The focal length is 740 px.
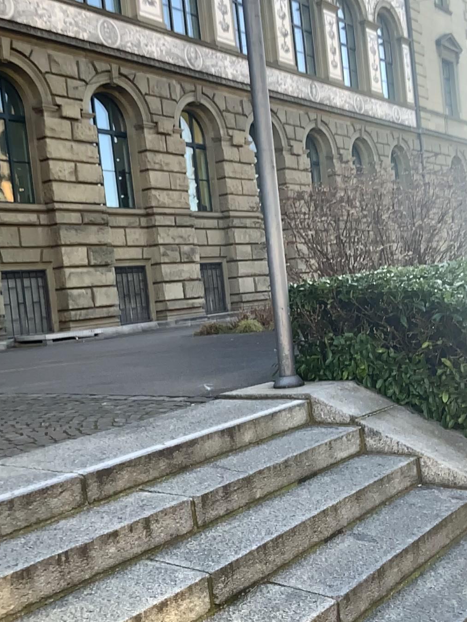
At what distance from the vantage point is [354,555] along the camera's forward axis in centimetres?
300

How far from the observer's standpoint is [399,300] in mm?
4693

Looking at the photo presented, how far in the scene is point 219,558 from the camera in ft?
9.03

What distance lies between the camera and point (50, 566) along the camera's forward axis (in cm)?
254

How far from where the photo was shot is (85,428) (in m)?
4.08

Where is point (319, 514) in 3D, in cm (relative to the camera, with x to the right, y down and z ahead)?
(38, 89, 322)

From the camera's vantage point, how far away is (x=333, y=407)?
4.40m

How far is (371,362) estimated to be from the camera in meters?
4.77

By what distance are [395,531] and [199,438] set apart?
1038 mm

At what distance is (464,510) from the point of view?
355 cm

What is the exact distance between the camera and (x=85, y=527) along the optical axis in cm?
273

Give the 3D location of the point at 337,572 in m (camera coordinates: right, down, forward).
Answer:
(0.40, 1.01, 2.86)

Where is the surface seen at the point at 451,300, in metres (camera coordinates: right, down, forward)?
(1.32, -0.06, 4.46)
